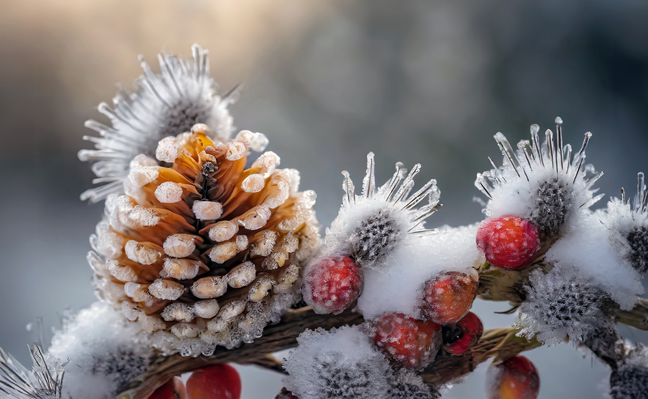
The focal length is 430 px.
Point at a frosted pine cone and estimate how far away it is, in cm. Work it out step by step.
Location: (204, 242)
Edges: (127, 316), (296, 170)
Size in the image = √((296 − 127)² + (316 − 170)²) = 223 px
True size ≈ 3.8 cm
Depth = focal length × true size ÷ size in the image = 430 × 3.8 ÷ 223 = 7.3 cm
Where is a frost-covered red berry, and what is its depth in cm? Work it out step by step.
Location: (508, 241)
Edges: (477, 236), (539, 246)
Size in the image = √((539 − 477)² + (246 − 236)²) = 63 px
True size ≈ 1.0 cm
Depth = focal length × true size ÷ size in the image = 430 × 1.0 ÷ 63 = 6.8 cm
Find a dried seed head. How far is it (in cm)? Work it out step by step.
Location: (540, 180)
Edges: (475, 183), (602, 174)
Size in the image = √((602 − 475)² + (183 − 174)²) = 127 px
True size ≈ 2.1 cm
Depth = focal length × true size ÷ size in the image = 430 × 2.1 ÷ 127 = 7.1 cm
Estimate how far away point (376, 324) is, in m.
0.075
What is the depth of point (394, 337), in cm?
7.3
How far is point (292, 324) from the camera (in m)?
0.080
